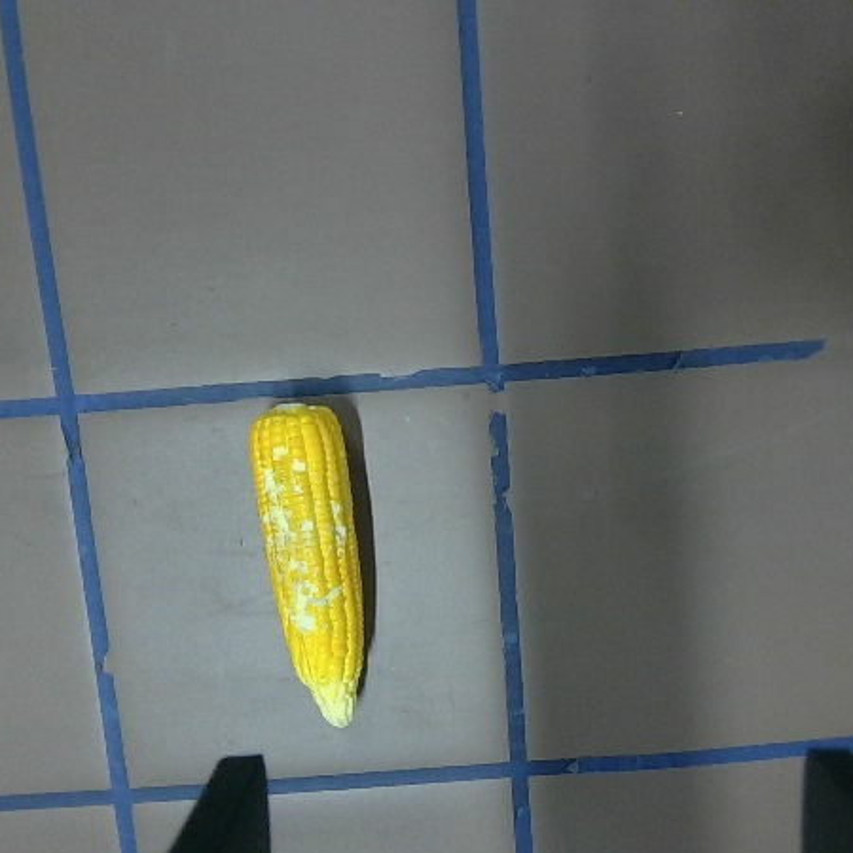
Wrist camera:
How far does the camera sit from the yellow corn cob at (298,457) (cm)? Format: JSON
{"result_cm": 44.5}
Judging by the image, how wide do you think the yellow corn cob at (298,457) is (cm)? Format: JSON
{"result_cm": 4.5}
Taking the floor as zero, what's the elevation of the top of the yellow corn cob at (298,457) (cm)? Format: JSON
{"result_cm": 4.6}
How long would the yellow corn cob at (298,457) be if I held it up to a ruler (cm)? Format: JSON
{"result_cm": 17.8}
